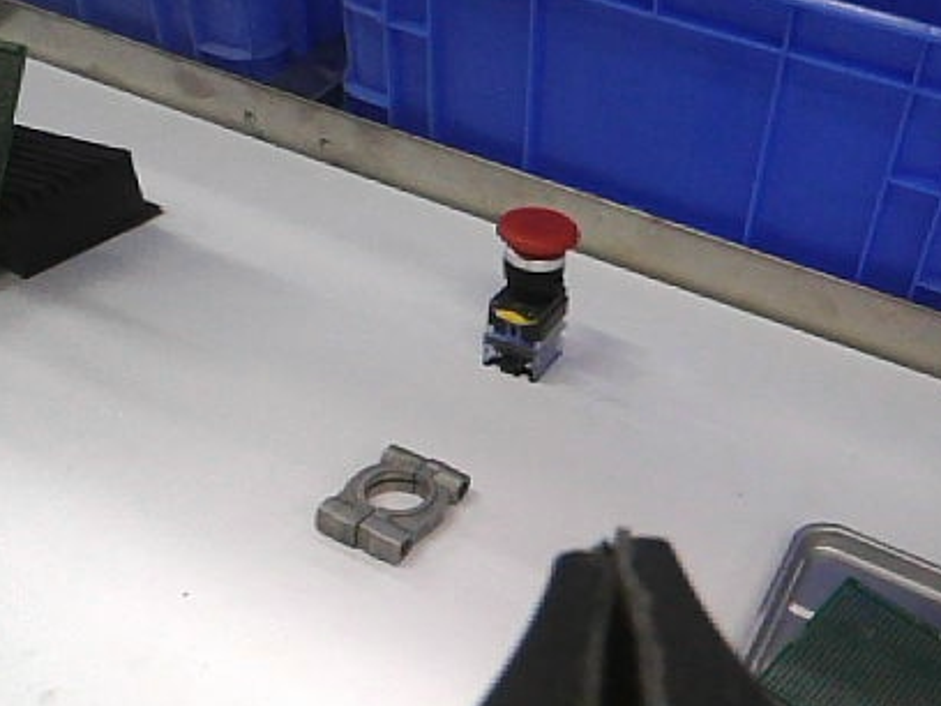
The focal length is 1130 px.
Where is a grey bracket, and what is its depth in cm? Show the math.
Location: (349, 517)
Opposite edges: (348, 545), (433, 460)
Span in the image = √((433 − 348)² + (545 − 460)²) = 120 px
Real span ≈ 5.0 cm
Distance = focal length × real span ÷ span in the image = 1130 × 5.0 ÷ 120 = 47.1 cm
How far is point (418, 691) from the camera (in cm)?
39.0
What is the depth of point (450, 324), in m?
0.58
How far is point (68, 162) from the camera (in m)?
0.59
